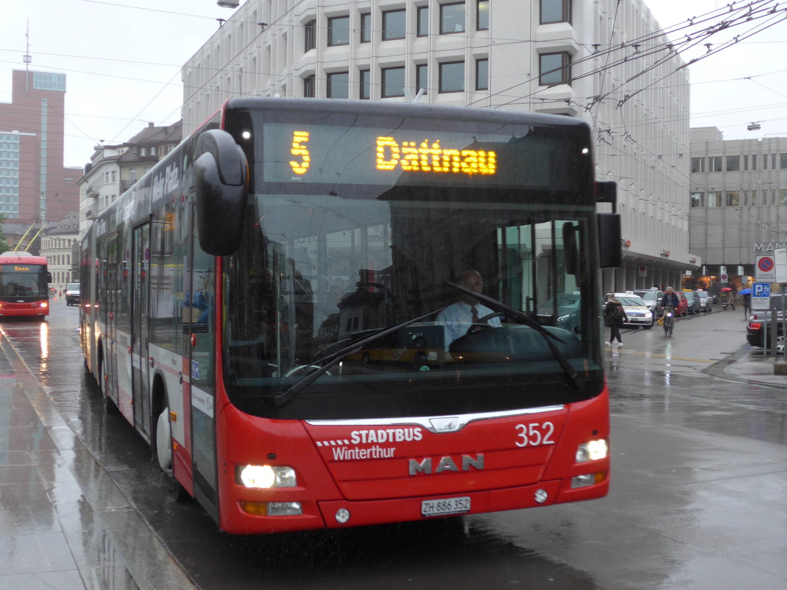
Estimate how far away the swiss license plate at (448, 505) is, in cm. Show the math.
Endpoints: (420, 509), (470, 504)
Real size: about 28.7 cm
Apparent size = sqrt((470 - 420)^2 + (509 - 504)^2) = 50 px
Focal length: about 1000 px
Depth = focal length * real size / apparent size = 1000 * 28.7 / 50 = 574.0 cm
